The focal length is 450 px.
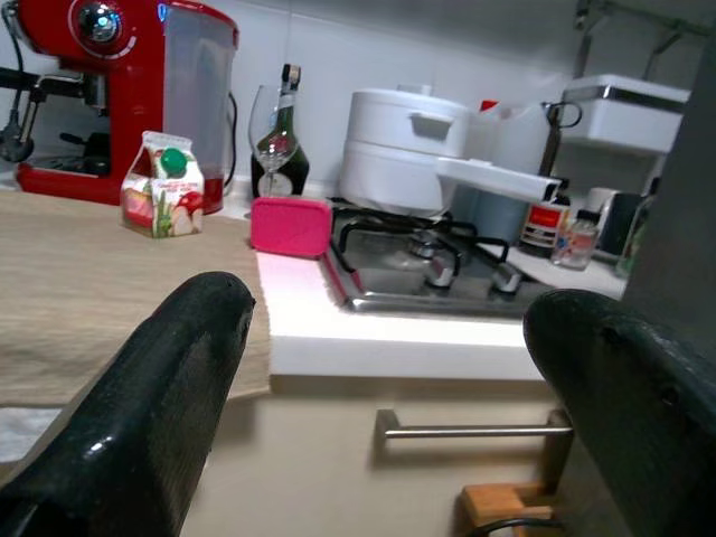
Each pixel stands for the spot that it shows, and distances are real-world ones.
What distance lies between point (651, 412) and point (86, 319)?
337 mm

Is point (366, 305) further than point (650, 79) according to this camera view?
No

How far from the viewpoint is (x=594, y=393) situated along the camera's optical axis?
0.08m

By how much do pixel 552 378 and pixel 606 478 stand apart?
0.071 ft

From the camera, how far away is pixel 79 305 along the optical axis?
327 millimetres

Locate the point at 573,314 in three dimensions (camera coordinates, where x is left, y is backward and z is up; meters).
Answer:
(-0.042, -0.086, -0.010)

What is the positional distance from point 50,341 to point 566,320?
0.33m

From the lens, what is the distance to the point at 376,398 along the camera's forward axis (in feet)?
1.33

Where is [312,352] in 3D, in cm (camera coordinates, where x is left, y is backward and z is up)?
(3.3, -35.7, -7.0)

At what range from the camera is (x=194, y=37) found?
58.3 cm

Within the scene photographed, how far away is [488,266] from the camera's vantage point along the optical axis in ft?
1.99

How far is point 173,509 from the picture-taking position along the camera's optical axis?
0.07 m

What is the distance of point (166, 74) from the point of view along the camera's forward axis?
1.911 feet

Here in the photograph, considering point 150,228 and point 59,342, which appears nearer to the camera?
point 59,342

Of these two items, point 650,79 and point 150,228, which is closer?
point 150,228

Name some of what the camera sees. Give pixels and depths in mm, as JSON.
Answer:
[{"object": "carton", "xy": [163, 187], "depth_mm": 516}]

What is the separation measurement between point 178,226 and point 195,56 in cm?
23.4

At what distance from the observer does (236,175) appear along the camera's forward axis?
0.86m
